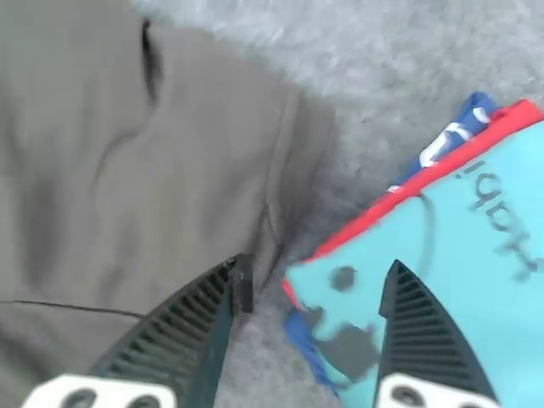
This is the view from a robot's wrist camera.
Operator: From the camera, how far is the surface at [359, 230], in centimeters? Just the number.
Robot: 17.5
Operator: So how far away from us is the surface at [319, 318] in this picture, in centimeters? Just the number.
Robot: 15.3
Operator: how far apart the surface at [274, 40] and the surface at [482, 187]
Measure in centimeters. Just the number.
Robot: 11.7
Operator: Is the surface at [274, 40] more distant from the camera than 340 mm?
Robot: no
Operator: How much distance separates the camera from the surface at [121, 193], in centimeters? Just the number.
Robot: 18.6
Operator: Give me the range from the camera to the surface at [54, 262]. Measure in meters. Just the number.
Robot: 0.186
